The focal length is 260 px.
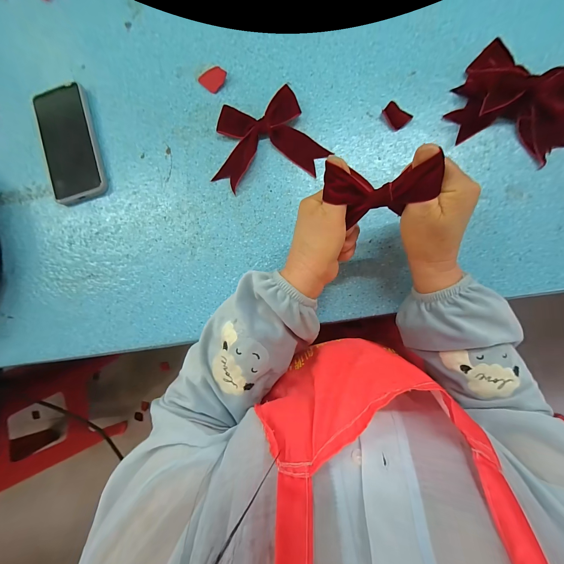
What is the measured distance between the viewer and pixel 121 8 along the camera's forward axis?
379mm

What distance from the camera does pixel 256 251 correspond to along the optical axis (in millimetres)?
348

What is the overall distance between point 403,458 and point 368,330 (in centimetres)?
24.4

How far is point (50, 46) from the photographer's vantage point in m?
0.388

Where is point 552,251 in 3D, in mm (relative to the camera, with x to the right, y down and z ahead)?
(319, -36, 308)

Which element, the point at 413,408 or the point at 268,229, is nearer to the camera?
the point at 413,408

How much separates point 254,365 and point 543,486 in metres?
0.238

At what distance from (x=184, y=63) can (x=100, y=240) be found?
0.902 feet

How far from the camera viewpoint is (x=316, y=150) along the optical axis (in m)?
0.345

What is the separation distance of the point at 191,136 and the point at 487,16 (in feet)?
1.341

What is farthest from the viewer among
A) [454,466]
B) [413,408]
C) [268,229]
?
[268,229]

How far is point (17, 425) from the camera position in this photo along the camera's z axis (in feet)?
3.273

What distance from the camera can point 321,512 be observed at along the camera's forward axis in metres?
0.162

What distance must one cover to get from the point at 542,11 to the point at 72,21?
63.7 centimetres

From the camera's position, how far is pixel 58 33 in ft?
1.271

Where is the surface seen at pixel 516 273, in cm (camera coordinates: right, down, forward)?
(27.9, -1.0, 31.0)

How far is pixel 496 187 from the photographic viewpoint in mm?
320

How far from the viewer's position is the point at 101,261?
367 millimetres

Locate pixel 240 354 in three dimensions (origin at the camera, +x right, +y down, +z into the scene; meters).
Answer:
(-0.040, 0.071, 0.254)

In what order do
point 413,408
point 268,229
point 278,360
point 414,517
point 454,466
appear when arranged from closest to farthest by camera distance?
1. point 414,517
2. point 454,466
3. point 413,408
4. point 278,360
5. point 268,229

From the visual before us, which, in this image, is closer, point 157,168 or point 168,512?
point 168,512

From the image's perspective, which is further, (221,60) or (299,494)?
(221,60)

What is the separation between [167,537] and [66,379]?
0.951m
